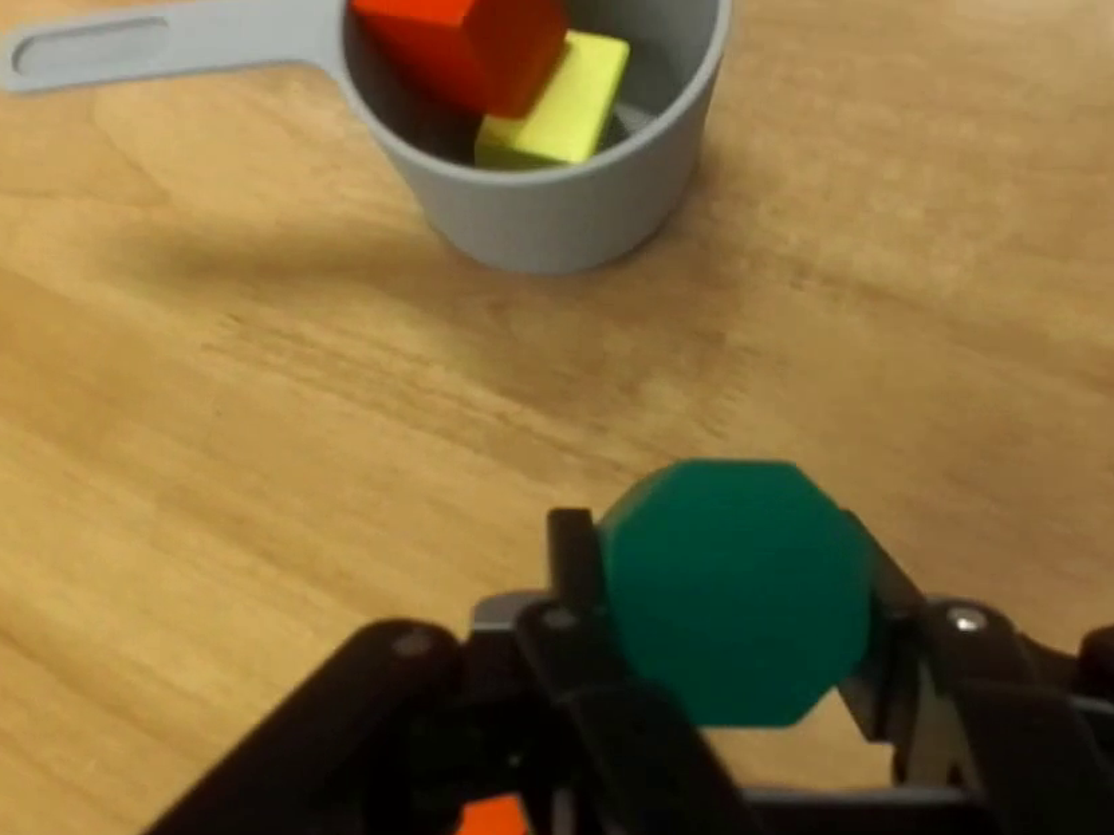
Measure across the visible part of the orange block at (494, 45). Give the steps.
True size ~ 4.3 cm
Opposite edges: (380, 45), (562, 45)
Size in pixels = 562 - 380 = 182 px
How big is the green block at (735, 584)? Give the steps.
True size ~ 3.9 cm
Opposite edges: (735, 461), (735, 725)
Size in pixels = 725 - 461 = 264 px
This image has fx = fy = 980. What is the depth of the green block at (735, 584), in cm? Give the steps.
Depth = focal length * true size / size in pixels = 980 * 3.9 / 264 = 14.5 cm
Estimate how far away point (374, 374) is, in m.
0.255
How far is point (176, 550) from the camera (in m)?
0.249
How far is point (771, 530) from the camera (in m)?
0.142
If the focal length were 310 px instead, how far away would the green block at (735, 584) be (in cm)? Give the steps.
Depth = focal length * true size / size in pixels = 310 * 3.9 / 264 = 4.6 cm
